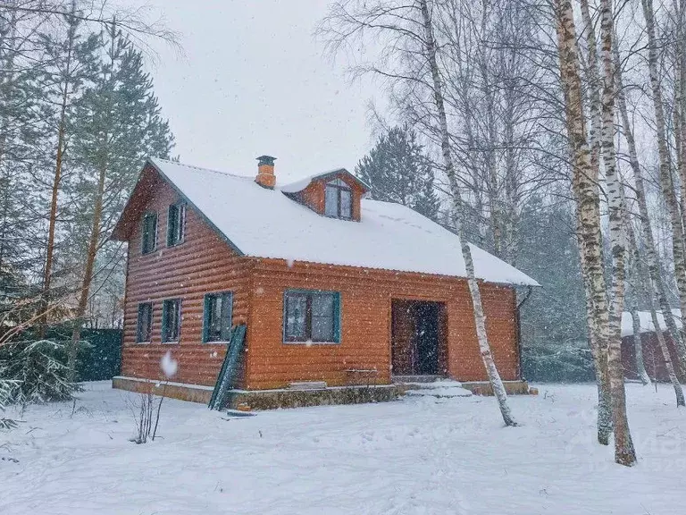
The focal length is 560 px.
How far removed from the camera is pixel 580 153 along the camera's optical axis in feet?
24.7

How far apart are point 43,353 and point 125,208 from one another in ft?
20.4

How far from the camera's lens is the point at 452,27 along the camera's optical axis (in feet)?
66.5

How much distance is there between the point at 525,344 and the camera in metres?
23.6

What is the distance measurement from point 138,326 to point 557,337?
17.8 metres

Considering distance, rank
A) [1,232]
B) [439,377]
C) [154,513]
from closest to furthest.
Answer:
[154,513] → [1,232] → [439,377]

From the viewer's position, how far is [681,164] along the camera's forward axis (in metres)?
11.8

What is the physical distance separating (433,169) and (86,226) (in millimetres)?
18623

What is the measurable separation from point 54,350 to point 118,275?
101ft

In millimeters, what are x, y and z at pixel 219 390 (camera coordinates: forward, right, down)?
(12139, -2666, 2865)

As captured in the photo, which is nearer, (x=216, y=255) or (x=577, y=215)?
(x=577, y=215)

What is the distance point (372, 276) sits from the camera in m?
14.5

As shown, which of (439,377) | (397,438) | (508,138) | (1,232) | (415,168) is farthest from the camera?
(415,168)

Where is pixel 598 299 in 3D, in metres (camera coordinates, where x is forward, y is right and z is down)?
(7.31, 3.38, 0.55)

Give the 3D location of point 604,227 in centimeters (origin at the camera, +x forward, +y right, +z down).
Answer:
(3555, 1677, -191)

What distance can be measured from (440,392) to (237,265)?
6.26m

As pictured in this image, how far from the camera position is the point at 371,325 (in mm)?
14425

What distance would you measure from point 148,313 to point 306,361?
21.2 ft

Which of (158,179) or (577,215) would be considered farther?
(158,179)

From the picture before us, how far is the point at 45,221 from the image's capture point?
20886 mm

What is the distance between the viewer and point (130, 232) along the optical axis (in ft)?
61.6

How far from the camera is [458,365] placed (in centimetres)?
1601

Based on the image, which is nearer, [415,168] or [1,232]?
[1,232]
